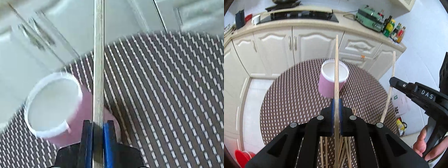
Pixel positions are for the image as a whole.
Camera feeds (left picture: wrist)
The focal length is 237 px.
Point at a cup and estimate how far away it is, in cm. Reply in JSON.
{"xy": [58, 110], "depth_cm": 26.8}
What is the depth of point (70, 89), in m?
0.27
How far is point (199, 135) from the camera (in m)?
0.26
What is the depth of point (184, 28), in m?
0.80
